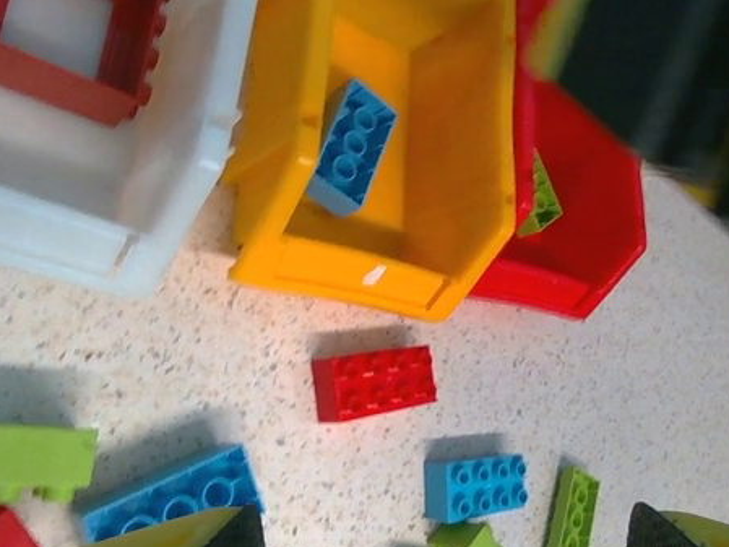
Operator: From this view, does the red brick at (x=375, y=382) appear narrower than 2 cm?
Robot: No.
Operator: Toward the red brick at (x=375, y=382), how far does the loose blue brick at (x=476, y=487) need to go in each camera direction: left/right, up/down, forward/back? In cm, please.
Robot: Left by 5.2 cm; up by 6.3 cm; back by 3.8 cm.
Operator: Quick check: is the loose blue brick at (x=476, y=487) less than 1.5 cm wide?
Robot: No.
